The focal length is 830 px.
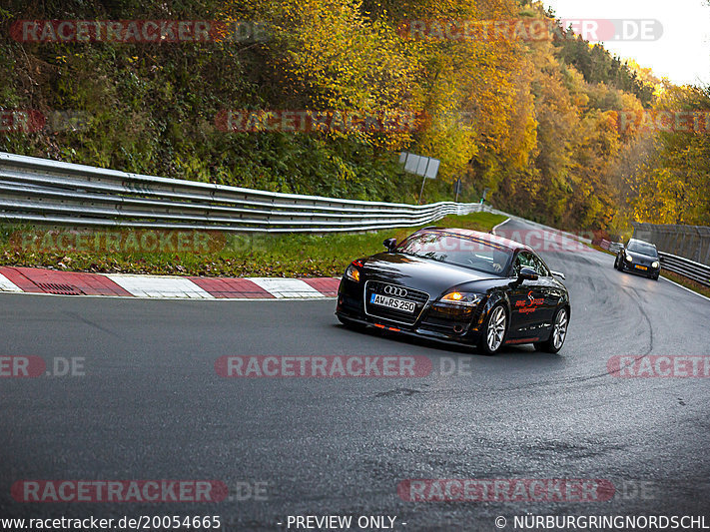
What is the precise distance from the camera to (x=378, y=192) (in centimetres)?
3571

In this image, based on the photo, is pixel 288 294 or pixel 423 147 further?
pixel 423 147

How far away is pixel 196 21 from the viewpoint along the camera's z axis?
2373cm

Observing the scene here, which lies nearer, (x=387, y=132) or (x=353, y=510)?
(x=353, y=510)

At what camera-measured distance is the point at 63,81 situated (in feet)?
57.5

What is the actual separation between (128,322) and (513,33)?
43116 millimetres

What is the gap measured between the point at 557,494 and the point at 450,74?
40801 mm

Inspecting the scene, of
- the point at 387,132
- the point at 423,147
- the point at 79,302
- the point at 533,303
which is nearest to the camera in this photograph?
the point at 79,302

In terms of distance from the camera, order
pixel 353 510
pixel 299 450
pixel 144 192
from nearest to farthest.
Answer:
pixel 353 510
pixel 299 450
pixel 144 192

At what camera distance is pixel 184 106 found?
2223 cm

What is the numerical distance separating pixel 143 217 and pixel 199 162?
280 inches

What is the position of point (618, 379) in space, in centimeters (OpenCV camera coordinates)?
(315, 136, 1001)

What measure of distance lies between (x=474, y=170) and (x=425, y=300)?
65195 millimetres

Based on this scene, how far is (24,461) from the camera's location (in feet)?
13.3

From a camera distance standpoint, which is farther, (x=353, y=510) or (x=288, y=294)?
(x=288, y=294)

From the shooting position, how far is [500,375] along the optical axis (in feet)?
29.6

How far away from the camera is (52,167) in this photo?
12218 millimetres

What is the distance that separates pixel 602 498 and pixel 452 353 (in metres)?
5.04

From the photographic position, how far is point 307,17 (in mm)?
24824

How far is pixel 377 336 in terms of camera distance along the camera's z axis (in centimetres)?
1028

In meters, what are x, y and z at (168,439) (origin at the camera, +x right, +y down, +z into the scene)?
(-1.07, 1.00, 4.78)

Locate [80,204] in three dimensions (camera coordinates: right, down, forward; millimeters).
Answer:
(-4274, -964, 12909)

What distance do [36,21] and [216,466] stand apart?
15332 millimetres
